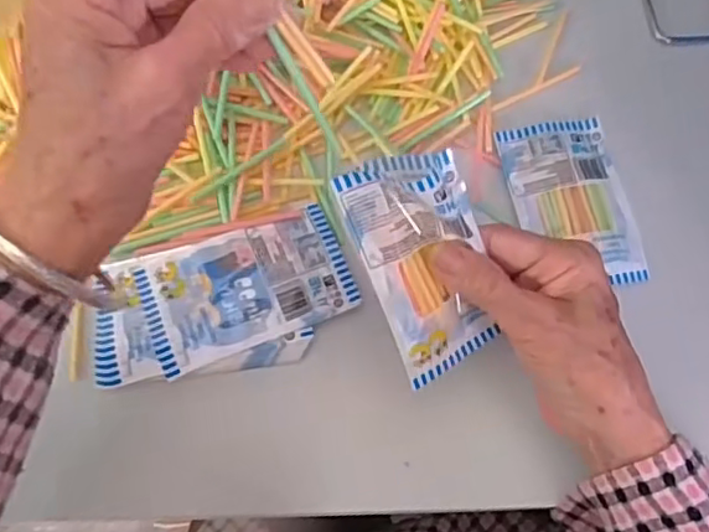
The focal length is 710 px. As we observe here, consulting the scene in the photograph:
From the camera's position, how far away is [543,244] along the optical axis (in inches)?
12.35

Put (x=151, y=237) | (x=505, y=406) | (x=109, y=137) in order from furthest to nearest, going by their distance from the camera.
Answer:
(x=151, y=237) > (x=505, y=406) > (x=109, y=137)

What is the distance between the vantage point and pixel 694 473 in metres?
0.292

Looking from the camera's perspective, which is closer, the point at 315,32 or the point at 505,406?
the point at 505,406

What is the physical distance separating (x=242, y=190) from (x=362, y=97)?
9.1 cm

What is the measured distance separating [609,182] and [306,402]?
209 mm

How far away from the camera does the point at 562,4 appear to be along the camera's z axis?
443 mm

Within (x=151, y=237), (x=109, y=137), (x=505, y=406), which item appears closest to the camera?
(x=109, y=137)

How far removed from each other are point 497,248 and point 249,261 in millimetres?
141

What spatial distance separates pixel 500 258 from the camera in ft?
1.039

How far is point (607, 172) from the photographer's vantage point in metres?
0.398

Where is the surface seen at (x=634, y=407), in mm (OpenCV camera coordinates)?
(119, 60, 288)

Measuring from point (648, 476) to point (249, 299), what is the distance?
215mm

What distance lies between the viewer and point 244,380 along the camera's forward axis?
1.240ft

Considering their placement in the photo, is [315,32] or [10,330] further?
[315,32]

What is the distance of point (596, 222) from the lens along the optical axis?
38.5 cm

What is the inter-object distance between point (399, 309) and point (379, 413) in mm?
83

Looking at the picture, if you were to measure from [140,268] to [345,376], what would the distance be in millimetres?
124

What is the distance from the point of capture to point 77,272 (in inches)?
10.04

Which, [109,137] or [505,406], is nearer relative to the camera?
[109,137]

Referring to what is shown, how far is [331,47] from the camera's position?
421 millimetres

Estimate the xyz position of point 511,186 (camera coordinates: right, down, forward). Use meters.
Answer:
(0.091, -0.045, 0.398)

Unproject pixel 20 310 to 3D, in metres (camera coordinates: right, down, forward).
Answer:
(-0.111, 0.015, 0.253)
